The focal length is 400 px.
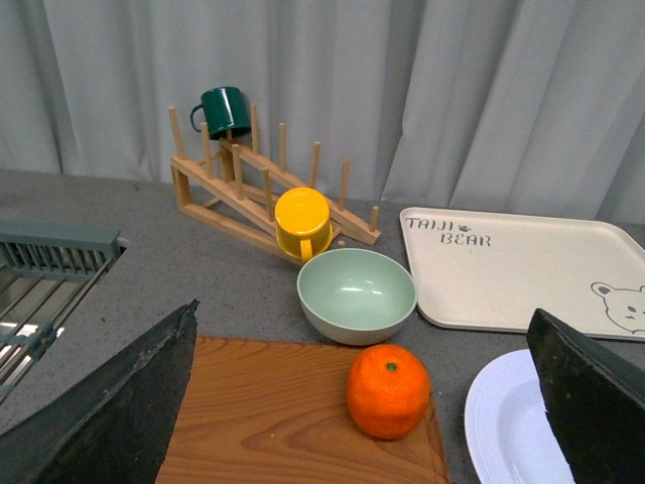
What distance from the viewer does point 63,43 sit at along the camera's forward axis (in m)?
0.62

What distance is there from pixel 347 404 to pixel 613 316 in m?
0.39

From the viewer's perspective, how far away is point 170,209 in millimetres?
695

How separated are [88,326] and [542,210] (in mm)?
743

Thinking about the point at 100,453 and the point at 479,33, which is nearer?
the point at 100,453

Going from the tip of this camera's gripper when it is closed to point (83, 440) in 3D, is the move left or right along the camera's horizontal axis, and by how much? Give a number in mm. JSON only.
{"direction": "left", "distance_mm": 47}

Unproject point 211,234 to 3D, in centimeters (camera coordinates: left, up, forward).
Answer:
(17.5, 2.2, 63.6)

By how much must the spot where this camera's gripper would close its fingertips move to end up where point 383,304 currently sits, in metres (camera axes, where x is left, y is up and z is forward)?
(-0.066, -0.051, 0.396)

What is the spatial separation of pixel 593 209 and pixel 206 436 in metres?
0.75

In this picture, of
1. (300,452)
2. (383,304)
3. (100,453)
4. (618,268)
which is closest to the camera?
(100,453)

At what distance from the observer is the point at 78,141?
0.73 m

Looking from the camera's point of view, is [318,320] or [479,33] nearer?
[318,320]

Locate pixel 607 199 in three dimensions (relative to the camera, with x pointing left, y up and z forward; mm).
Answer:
(-525, 90, 734)

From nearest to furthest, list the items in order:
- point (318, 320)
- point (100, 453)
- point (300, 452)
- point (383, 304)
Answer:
point (100, 453)
point (300, 452)
point (318, 320)
point (383, 304)

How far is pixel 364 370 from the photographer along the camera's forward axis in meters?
0.34

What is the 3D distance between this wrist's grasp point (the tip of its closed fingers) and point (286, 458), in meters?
0.29

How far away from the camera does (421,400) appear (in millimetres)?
335

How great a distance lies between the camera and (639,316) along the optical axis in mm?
532

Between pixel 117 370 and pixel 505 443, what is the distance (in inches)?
15.00

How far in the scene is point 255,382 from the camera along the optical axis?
40.2 centimetres

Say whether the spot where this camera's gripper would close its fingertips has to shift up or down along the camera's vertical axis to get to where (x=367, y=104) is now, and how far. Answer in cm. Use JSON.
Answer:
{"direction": "up", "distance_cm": 24.8}

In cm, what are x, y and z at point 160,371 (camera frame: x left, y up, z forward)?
(3.2, -2.5, 8.0)

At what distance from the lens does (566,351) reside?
3.27 inches

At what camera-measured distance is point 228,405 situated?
0.38 meters

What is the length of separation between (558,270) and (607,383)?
61.6 cm

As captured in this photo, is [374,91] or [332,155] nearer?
[374,91]

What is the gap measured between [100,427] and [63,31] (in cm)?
74.7
